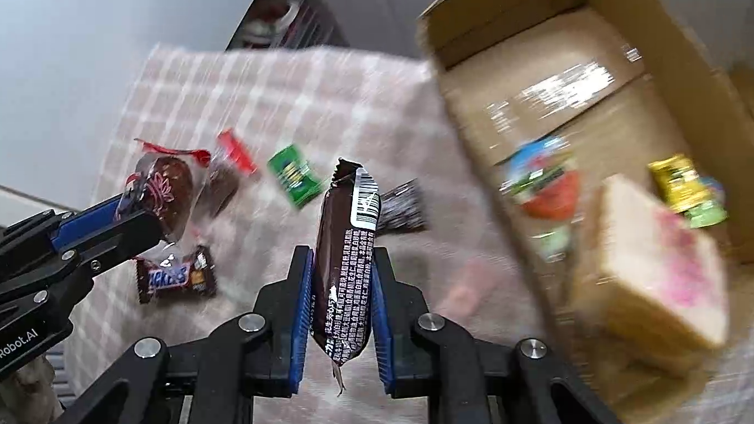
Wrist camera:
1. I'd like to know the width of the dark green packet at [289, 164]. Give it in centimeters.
I'd say 2.4 cm.
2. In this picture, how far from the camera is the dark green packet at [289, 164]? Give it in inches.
About 9.4 in.
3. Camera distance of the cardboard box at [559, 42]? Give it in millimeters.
193 mm or so.
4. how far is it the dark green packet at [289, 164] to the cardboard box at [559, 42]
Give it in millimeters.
I'd say 217 mm.
